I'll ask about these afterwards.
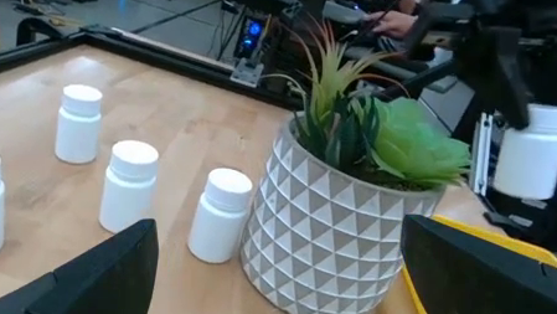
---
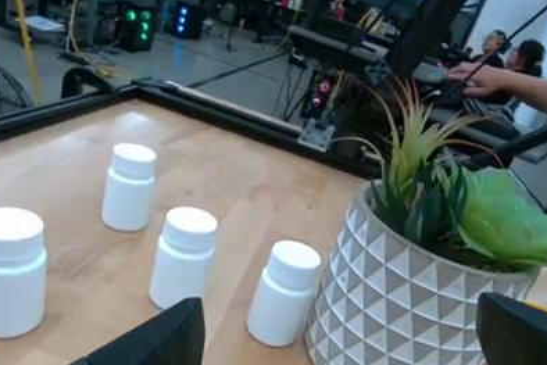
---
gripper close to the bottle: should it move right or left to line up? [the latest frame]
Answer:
Left.
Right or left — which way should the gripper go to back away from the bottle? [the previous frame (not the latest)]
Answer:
Left.
